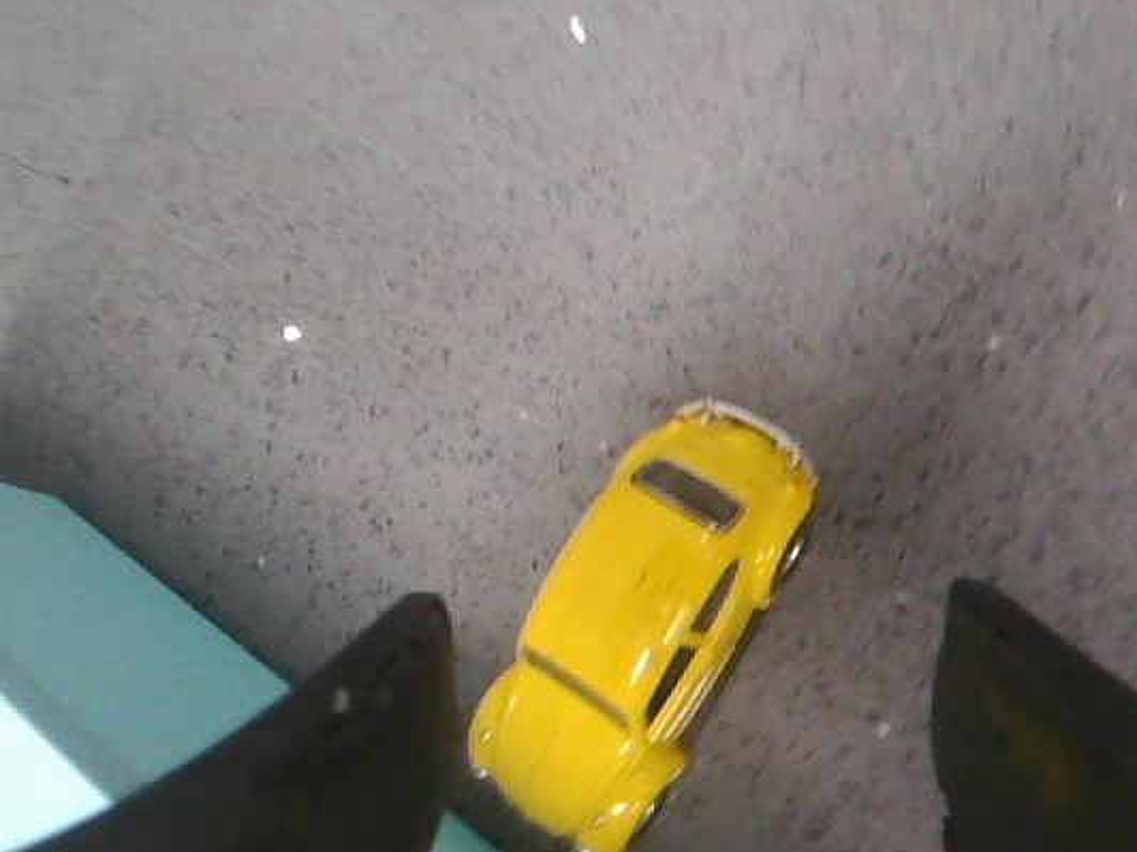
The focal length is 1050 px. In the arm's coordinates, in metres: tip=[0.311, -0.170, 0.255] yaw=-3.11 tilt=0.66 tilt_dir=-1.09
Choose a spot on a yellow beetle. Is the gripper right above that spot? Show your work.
Yellow beetle: pixel (687, 547)
Going straight down, the gripper lands at: (861, 691)
Offset right in the picture ≈ -0.032 m
Offset up in the picture ≈ 0.030 m
Picture right, in the arm's axes = (cos(yaw), sin(yaw)) = (cos(-3.11), sin(-3.11)) = (-1.000, -0.032)
Picture up, in the arm's axes = (-sin(yaw), cos(yaw)) = (0.032, -1.000)
Move = offset right * picture right + offset up * picture up = -0.032 * (-1.000, -0.032) + 0.030 * (0.032, -1.000) = (0.033, -0.029) m
Target = tip + move = (0.311, -0.170) + (0.033, -0.029) = (0.344, -0.199) m
Length of the move = sqrt(0.033^2 + (-0.029)^2) = 0.044 m
Lined up (within 0.02 m)? 0.044 >= 0.02, so no
